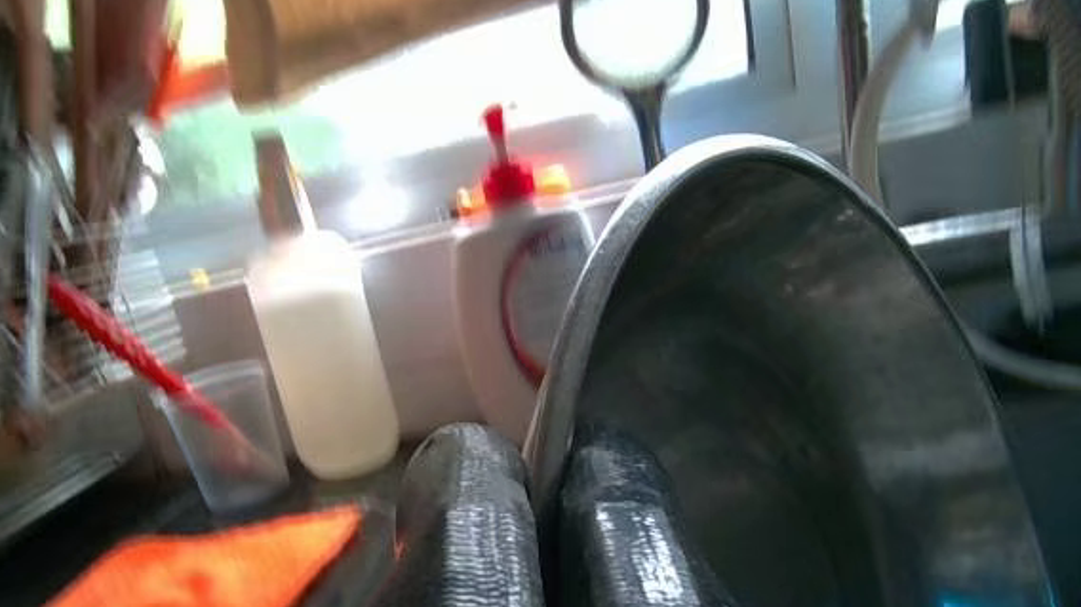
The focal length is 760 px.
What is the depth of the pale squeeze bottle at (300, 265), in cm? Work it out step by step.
Physical size ≈ 20.4 cm
Edges: (268, 132), (351, 476)
Apparent size = √((351 − 268)² + (476 − 132)²) = 354 px
Distance from the camera = focal length × physical size / apparent size = 760 × 20.4 / 354 = 43.8 cm
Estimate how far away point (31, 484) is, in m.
0.46
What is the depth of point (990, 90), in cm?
39.9
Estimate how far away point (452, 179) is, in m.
0.54
